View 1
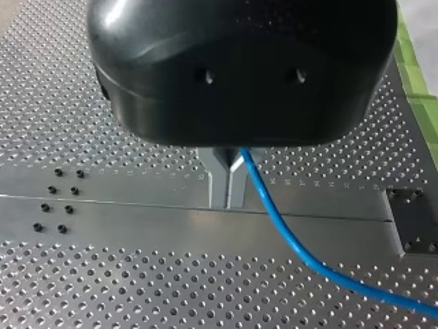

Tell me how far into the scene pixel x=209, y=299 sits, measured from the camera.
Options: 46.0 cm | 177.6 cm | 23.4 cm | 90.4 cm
46.0 cm
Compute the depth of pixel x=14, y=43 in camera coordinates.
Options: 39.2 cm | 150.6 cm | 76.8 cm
76.8 cm
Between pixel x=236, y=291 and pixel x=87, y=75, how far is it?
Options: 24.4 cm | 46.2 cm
46.2 cm
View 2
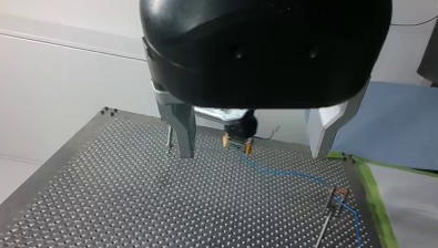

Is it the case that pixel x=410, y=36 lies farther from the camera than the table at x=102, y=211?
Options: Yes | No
Yes
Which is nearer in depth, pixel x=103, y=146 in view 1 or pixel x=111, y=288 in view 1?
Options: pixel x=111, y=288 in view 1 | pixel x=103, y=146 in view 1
pixel x=111, y=288 in view 1
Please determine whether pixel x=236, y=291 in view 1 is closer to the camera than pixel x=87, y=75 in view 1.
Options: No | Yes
Yes
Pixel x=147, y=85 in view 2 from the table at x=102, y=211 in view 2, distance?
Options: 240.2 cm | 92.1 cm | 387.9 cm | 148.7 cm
92.1 cm
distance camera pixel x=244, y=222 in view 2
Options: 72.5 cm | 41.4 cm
72.5 cm
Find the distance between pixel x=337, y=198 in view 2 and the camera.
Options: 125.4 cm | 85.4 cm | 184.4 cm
85.4 cm
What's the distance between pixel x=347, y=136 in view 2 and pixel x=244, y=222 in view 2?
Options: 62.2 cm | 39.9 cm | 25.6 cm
62.2 cm
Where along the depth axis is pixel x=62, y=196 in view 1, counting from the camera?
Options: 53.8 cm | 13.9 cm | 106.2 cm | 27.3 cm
53.8 cm
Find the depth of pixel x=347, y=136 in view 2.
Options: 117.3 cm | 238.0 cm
117.3 cm
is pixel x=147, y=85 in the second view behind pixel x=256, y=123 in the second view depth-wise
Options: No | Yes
Yes
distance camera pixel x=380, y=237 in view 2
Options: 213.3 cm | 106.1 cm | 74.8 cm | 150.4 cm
74.8 cm
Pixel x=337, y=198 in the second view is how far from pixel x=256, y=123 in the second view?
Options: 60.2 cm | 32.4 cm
32.4 cm
